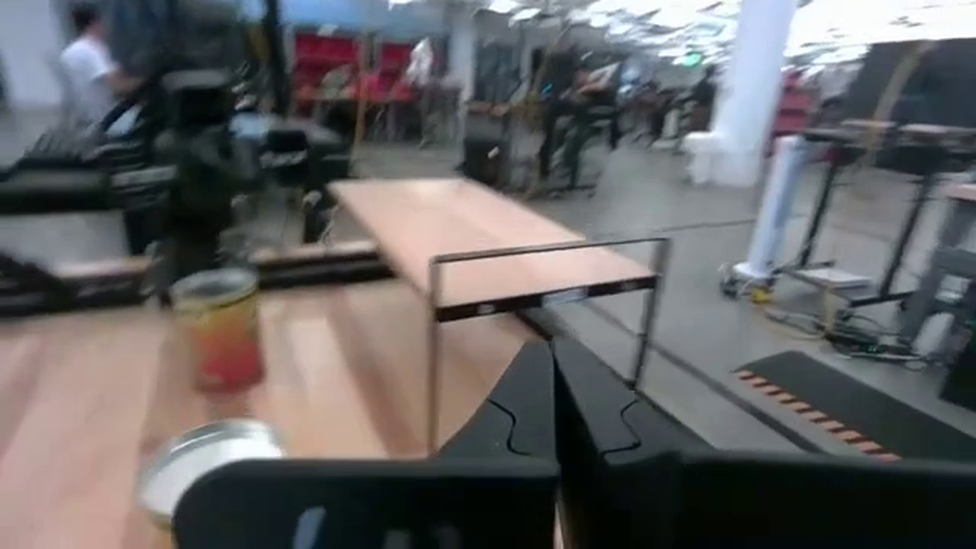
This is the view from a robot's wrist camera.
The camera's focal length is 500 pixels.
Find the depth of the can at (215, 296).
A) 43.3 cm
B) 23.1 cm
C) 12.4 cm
A)
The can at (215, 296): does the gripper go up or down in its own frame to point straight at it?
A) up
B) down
B)
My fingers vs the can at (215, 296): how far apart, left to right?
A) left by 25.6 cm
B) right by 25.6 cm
A)
